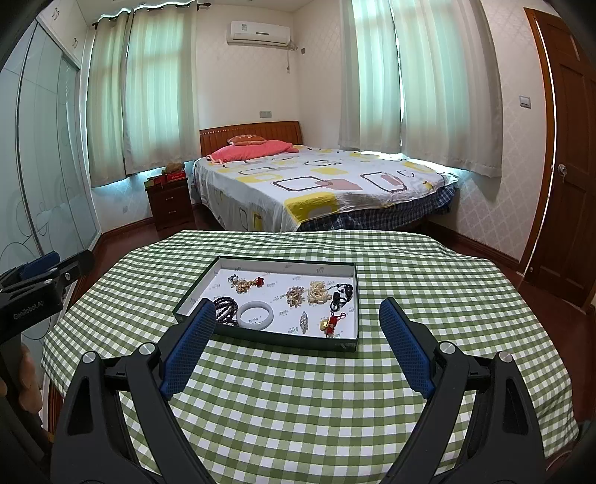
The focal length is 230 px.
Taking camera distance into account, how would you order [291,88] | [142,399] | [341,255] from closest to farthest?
[142,399]
[341,255]
[291,88]

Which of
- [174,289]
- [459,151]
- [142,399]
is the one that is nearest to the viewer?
[142,399]

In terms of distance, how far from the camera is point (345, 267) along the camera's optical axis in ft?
1.628

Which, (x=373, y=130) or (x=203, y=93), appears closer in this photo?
(x=373, y=130)

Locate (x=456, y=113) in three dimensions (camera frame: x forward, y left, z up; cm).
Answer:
(117.3, -114.2, 91.5)

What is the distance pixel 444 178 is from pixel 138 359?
1.786m

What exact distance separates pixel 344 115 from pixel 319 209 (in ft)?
5.845

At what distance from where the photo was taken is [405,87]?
1437 millimetres

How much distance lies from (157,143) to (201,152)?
0.544m

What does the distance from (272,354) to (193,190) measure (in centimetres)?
257.1

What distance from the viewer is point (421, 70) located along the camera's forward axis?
1248mm

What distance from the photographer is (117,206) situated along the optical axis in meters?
2.023

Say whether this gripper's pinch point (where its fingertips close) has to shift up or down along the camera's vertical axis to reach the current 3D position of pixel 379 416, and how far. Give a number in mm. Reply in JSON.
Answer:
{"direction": "down", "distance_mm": 195}

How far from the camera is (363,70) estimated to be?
1653 millimetres

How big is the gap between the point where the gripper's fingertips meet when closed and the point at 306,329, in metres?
0.274

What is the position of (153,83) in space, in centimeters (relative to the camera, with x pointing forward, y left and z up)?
(170.1, 158.9, 172.1)

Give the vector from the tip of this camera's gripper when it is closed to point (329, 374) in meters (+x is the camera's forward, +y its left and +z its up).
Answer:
(0.165, -0.045, -0.161)

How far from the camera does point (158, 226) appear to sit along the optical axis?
82.62 inches

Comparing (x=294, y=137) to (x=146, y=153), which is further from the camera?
(x=294, y=137)

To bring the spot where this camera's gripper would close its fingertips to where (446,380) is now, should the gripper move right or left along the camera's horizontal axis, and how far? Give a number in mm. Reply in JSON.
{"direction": "right", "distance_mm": 48}

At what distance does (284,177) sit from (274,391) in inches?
40.54

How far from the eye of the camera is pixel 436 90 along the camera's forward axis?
1209 mm

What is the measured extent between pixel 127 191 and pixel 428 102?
3.071 metres

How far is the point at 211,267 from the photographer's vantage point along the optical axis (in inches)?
20.34

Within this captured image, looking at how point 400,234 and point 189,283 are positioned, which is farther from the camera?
point 400,234

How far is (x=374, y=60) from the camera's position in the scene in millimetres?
1537

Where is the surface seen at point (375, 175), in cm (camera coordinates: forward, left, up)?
(124.3, -44.8, 37.6)
